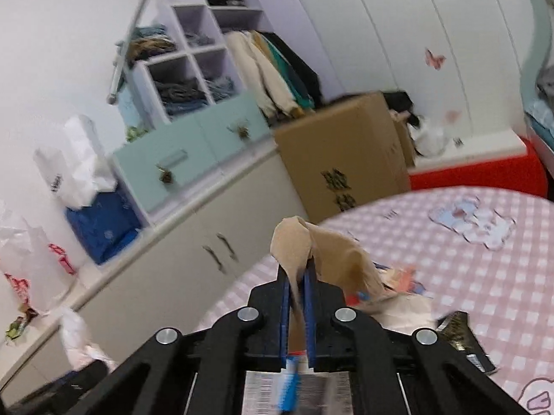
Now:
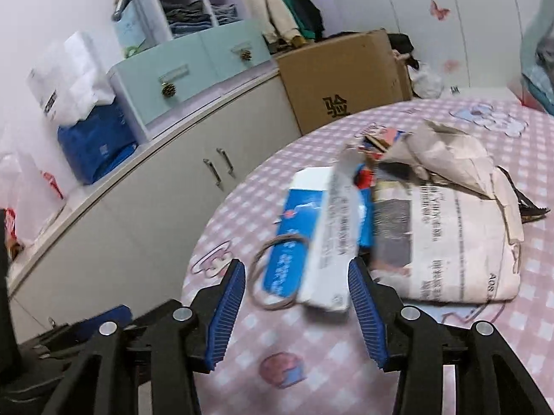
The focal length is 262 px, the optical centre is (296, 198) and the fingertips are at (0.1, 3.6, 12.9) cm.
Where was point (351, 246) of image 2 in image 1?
[268, 408]
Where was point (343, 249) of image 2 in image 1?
out of view
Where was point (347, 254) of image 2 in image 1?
out of view
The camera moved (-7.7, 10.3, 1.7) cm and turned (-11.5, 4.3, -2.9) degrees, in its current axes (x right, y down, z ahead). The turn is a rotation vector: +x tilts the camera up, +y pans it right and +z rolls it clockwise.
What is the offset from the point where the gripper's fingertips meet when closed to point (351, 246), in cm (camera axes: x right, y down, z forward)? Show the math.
In image 1: (268, 408)
Lens distortion: too large to triangulate
Estimated depth ≈ 17.1 cm
Right of the camera ≈ 3.7 cm
Down from the camera ≈ 3.3 cm
From the fingertips = (right, down, depth) − fingertips = (3.7, 3.3, 17.1) − (0.1, 3.6, 12.9) = (3.6, -0.3, 4.2) cm
Would the fingertips close on that exact spot? no
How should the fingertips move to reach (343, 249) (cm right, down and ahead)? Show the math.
In image 1: out of view, so can't triangulate
Estimated depth ≈ 16.6 cm
Right of the camera ≈ 3.1 cm
Down from the camera ≈ 3.4 cm
From the fingertips = (right, down, depth) − fingertips = (3.1, 3.4, 16.6) − (0.1, 3.6, 12.9) = (3.0, -0.2, 3.7) cm
Would the fingertips close on that exact spot? no
